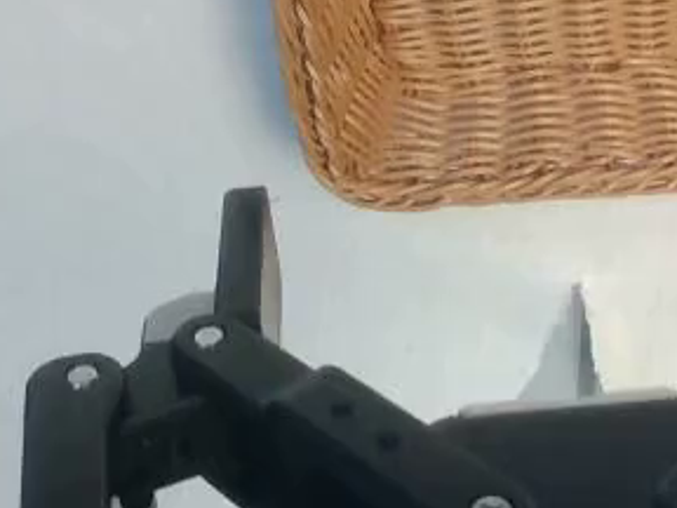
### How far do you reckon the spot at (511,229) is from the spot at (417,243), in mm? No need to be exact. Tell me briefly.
Around 45 millimetres, point to point.

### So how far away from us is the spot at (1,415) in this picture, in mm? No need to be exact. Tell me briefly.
Close to 773 millimetres.

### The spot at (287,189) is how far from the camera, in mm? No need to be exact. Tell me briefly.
Around 664 millimetres.

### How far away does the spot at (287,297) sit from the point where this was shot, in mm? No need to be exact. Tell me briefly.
708 millimetres.

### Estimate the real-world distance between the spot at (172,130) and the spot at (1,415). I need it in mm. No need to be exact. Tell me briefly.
They're about 220 millimetres apart.

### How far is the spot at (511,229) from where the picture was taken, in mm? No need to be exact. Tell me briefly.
Roughly 675 millimetres.

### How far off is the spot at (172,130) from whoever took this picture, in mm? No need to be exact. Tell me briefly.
Estimated at 646 millimetres.

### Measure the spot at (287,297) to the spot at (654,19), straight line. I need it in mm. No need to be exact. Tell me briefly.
225 millimetres or so.

